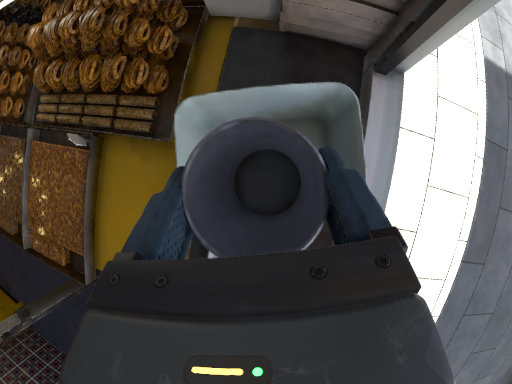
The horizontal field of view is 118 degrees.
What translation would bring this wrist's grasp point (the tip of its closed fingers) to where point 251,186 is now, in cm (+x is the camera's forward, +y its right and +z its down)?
(12.2, -0.5, 0.4)

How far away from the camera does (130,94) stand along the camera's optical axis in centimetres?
46.6

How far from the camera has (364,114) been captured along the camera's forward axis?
43.0cm

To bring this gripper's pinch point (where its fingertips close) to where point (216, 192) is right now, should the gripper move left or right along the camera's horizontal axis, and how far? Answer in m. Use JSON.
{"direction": "left", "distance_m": 0.032}

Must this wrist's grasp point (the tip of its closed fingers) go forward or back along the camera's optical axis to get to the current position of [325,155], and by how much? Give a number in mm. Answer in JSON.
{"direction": "back", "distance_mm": 21}

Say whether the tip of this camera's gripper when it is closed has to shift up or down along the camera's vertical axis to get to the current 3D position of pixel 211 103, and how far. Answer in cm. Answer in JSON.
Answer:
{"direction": "up", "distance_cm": 11.4}

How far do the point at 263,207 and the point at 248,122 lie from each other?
0.161m

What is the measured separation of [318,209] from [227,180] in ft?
0.399

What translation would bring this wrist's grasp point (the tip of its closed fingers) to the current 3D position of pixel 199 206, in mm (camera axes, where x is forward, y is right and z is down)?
(-2, -35, 19)

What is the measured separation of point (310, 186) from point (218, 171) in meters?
0.073

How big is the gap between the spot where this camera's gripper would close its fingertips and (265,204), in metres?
0.125

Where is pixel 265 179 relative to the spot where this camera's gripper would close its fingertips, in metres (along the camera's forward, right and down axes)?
(0.120, 0.011, -0.004)

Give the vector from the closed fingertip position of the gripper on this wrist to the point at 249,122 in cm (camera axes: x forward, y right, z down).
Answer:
(-2.9, -0.3, -2.6)

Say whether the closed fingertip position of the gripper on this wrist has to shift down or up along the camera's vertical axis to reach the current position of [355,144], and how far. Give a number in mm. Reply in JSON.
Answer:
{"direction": "up", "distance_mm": 53}

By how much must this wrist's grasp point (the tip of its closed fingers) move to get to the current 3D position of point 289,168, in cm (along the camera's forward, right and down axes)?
(11.6, 3.7, -1.6)

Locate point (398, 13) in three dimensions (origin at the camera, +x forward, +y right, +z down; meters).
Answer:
(0.269, 0.221, -0.277)

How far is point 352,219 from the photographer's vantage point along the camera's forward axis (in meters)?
0.088

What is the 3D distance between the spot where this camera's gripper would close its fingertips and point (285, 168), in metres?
0.122

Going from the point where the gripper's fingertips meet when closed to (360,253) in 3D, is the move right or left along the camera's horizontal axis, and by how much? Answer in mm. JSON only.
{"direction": "right", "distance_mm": 28}

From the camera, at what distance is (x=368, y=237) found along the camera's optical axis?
0.078 metres
